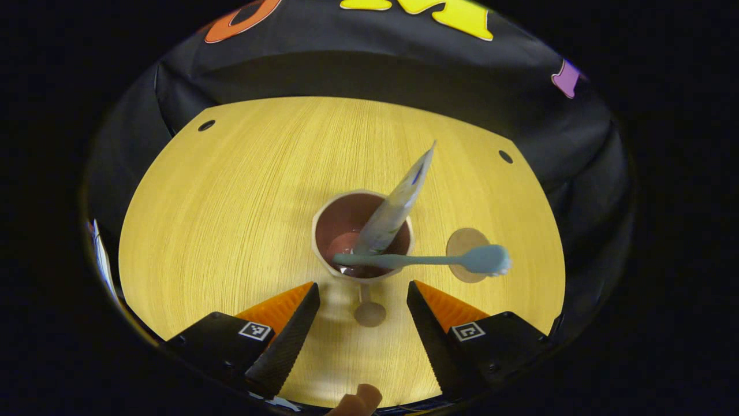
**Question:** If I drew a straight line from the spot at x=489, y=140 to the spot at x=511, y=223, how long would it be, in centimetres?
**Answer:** 31.3 cm

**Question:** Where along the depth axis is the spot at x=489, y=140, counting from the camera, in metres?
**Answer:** 0.420 m

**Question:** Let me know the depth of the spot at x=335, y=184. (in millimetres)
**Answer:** 263 mm

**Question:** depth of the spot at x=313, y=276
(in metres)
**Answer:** 0.195 m

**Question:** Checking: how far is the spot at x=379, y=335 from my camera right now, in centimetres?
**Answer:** 16.9 cm

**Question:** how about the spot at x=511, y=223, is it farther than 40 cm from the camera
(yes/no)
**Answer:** no

